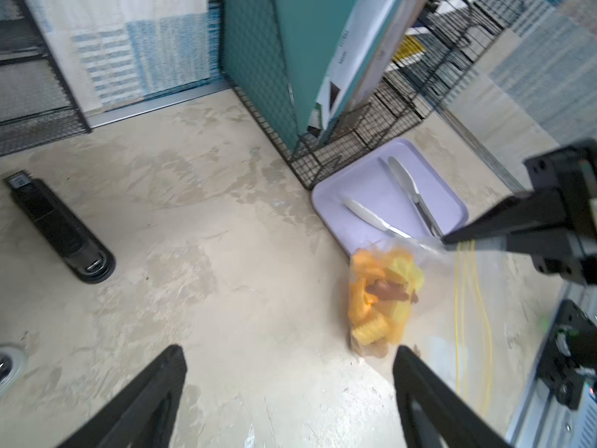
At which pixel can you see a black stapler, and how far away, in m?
(60, 229), 0.274 m

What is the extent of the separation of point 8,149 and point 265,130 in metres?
0.358

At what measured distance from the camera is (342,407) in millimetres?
324

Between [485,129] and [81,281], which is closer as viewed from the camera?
[81,281]

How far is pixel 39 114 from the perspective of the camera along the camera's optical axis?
340 mm

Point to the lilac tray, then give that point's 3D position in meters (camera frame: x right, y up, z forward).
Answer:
[441, 186], at (0.307, 0.076, 0.544)

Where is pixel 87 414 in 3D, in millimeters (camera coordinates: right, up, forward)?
(-211, -179, 250)

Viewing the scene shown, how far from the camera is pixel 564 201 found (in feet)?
0.610

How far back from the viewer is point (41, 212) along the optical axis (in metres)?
0.278

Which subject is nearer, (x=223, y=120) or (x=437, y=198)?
(x=223, y=120)

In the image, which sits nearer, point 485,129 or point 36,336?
point 36,336

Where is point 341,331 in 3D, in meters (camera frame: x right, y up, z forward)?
(0.060, -0.142, 0.360)

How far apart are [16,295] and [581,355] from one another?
2.671ft

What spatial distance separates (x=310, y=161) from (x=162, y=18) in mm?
301

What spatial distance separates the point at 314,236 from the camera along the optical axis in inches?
15.93

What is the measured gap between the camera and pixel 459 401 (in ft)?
0.229

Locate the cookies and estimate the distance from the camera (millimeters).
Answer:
[379,298], 322 millimeters

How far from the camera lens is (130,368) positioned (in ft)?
0.896

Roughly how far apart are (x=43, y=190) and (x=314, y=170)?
377 millimetres

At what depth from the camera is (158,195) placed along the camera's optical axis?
0.354 meters
